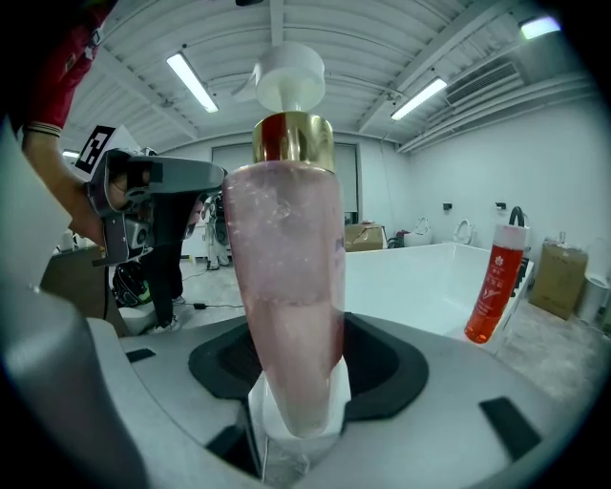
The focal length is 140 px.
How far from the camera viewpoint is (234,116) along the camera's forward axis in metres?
2.208

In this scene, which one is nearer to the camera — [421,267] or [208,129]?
[421,267]

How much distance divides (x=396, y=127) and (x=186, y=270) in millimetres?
5392

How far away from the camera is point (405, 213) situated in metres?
3.376

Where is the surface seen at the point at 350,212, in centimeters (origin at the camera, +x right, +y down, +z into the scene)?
(111.8, -78.0, 354.8)

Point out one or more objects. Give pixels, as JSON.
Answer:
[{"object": "bottle", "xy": [289, 277]}]

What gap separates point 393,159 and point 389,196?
1.064 metres

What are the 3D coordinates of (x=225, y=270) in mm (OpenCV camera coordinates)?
(-1345, 459, 2184)

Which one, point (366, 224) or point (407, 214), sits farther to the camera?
point (407, 214)

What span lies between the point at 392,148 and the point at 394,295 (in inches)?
170.61

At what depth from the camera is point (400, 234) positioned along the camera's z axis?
3.253 metres

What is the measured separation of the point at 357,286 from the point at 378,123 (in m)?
3.802

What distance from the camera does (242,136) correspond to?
2725mm

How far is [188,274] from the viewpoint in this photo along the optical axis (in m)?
1.966

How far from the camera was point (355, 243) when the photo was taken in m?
1.840

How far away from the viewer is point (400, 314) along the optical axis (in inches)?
13.58

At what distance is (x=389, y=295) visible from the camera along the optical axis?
1.485ft

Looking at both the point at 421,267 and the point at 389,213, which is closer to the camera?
the point at 421,267
